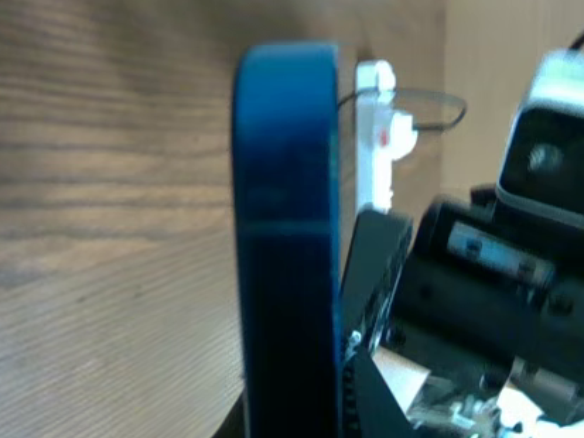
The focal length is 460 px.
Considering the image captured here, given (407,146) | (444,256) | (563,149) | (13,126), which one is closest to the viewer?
(563,149)

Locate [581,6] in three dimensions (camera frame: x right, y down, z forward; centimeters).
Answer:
(48.0, -35.3, 72.0)

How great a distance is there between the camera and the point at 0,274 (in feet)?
0.684

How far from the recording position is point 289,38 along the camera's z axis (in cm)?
39.1

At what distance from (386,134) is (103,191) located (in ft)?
1.079

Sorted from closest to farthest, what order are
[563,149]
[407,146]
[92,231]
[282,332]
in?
[282,332] < [563,149] < [92,231] < [407,146]

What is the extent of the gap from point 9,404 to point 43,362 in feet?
0.071

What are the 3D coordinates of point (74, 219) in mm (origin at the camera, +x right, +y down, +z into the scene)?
(-109, 0, 236)

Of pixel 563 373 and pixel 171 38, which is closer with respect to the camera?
pixel 563 373

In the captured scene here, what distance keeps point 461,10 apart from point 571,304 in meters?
0.849

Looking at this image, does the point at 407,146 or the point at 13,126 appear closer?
the point at 13,126

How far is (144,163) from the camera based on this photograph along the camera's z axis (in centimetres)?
27.1

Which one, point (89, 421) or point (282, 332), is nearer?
point (282, 332)

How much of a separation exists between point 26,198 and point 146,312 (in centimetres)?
10.1

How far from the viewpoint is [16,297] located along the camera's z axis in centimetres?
21.5

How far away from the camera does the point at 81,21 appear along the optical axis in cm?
22.9

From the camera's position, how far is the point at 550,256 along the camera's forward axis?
0.510 ft

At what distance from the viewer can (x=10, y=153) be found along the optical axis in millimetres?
207

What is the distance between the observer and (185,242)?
0.306 m

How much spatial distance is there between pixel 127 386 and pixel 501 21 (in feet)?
2.769

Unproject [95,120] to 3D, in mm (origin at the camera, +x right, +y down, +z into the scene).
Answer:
(-101, -51, 241)

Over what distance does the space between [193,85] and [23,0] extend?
0.355 feet

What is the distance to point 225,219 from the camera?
1.112ft
